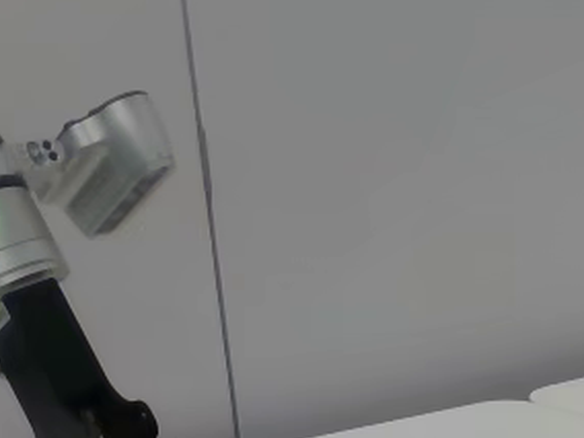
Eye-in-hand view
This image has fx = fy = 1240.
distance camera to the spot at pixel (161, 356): 89 centimeters
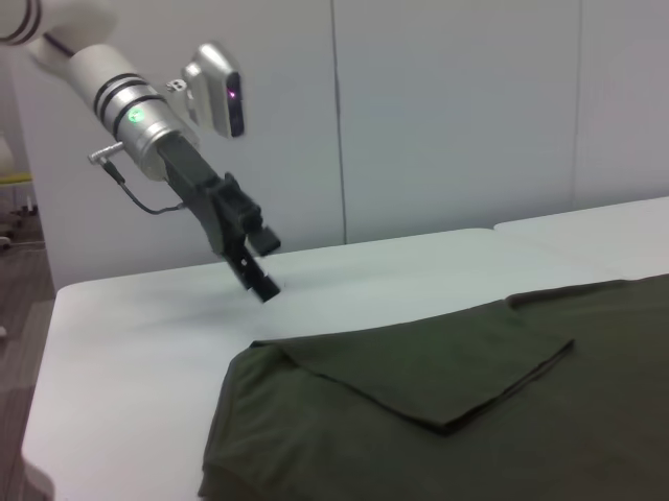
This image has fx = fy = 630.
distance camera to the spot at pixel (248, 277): 58 centimeters
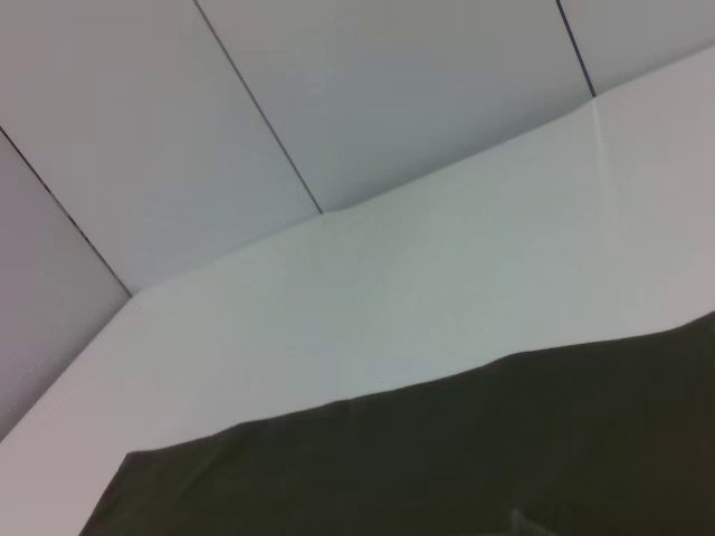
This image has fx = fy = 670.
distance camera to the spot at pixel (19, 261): 100 centimeters
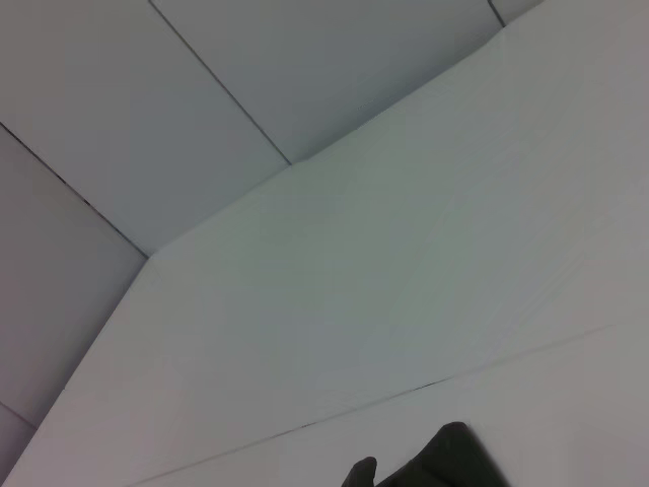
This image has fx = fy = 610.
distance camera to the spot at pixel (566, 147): 53 centimeters
